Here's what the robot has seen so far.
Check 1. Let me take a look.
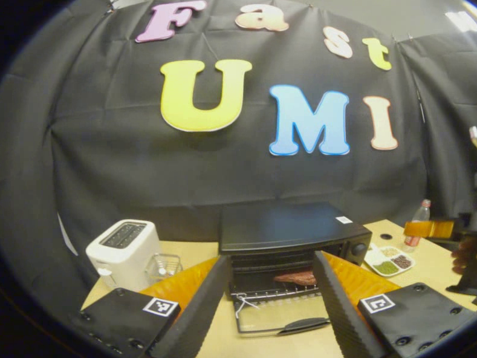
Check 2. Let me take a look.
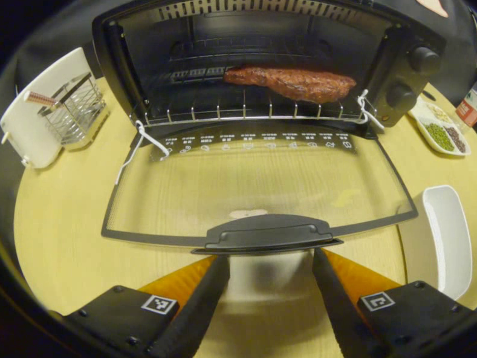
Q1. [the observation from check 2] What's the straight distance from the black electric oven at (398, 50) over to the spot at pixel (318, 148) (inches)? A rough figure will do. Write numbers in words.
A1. six inches

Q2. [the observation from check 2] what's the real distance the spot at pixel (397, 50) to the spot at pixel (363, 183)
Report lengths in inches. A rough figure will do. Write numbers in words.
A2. seven inches

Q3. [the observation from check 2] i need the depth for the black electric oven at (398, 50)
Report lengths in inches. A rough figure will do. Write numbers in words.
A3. four inches

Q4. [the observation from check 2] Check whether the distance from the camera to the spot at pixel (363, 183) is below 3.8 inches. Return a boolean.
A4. false

